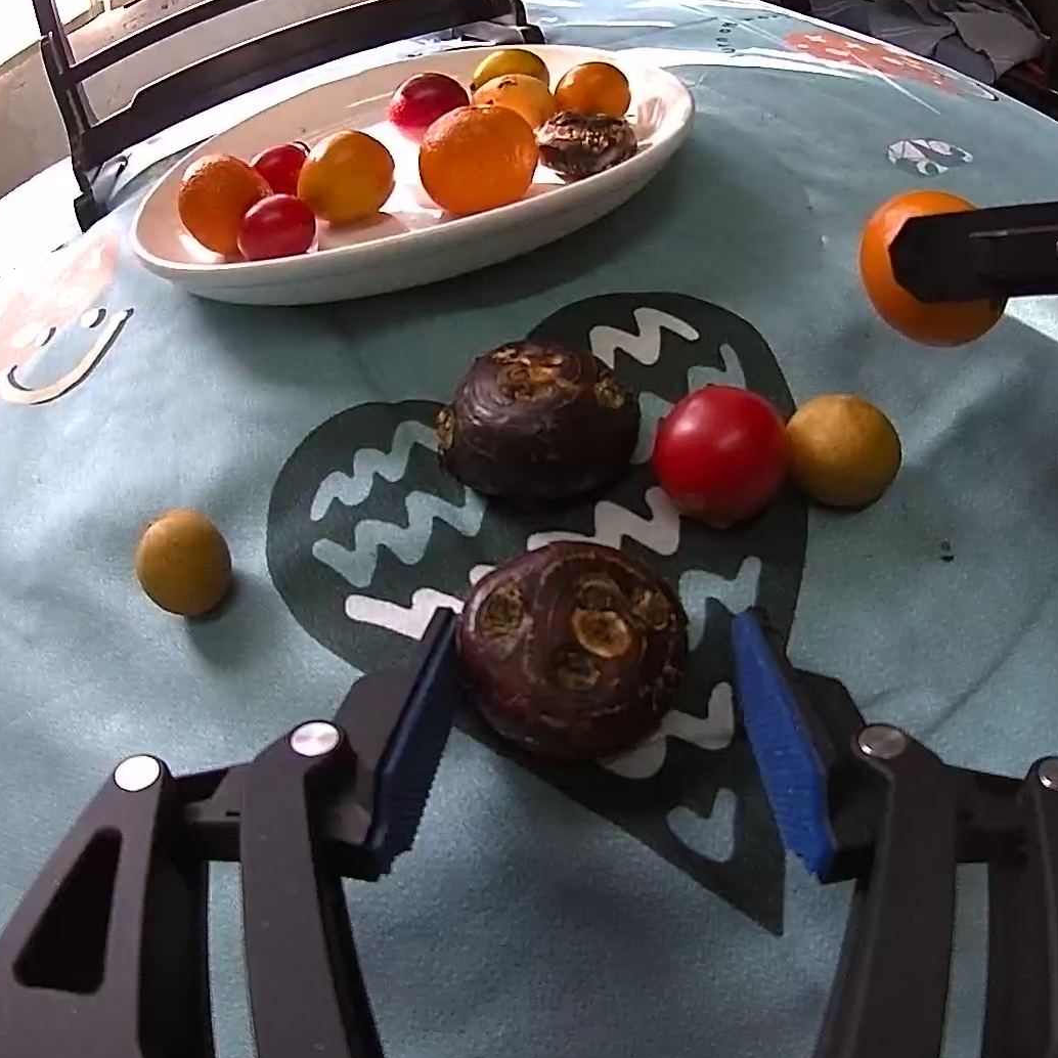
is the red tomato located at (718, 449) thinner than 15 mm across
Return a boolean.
False
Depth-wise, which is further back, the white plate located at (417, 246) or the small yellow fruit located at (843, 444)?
white plate
